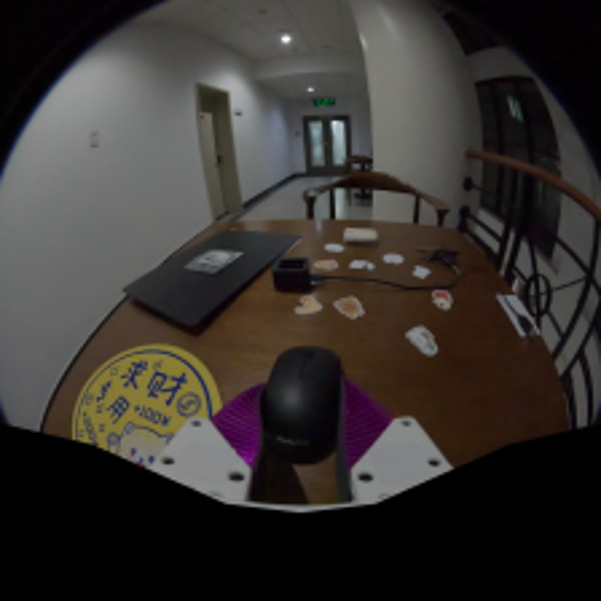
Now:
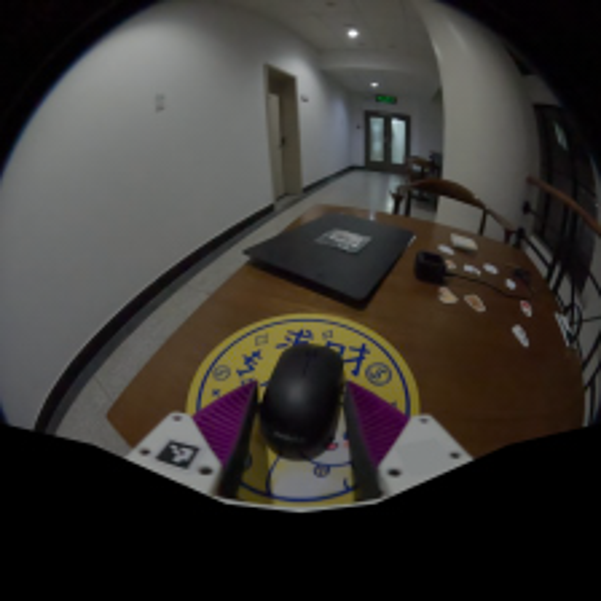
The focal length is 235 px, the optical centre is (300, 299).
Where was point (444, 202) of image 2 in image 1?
[377, 195]
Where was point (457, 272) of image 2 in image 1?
[336, 272]
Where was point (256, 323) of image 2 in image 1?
[113, 357]
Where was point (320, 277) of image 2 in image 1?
[167, 307]
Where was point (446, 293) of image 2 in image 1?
[309, 302]
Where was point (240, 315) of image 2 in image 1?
[108, 350]
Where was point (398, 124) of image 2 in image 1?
[337, 125]
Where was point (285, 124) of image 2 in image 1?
[220, 142]
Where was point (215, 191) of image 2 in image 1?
[152, 220]
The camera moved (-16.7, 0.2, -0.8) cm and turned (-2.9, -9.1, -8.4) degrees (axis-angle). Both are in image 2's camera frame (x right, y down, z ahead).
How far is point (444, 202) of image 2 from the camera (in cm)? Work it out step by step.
Match in image 1: (377, 195)
Lens distortion: too large to triangulate
Depth ≈ 144.9 cm
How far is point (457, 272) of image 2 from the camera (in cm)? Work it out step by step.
Match in image 1: (336, 272)
Lens distortion: too large to triangulate
Depth ≈ 36.1 cm
